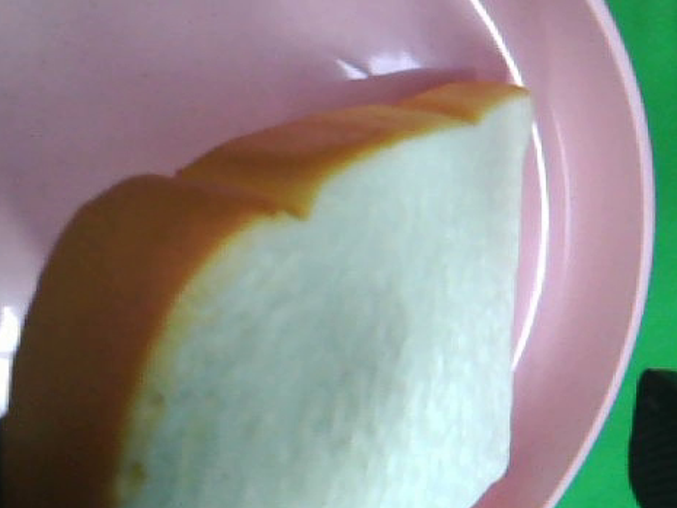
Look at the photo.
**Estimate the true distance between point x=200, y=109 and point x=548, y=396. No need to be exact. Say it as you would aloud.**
Twelve centimetres

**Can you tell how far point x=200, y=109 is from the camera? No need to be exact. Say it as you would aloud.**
Sixteen centimetres

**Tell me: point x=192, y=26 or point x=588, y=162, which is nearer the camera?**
Point x=192, y=26

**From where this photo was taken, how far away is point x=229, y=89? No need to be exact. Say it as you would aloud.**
Sixteen centimetres

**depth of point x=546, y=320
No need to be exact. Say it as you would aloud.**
Twenty centimetres

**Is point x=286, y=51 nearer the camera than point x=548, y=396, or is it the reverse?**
Point x=286, y=51

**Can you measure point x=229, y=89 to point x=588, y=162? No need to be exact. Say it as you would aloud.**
Nine centimetres

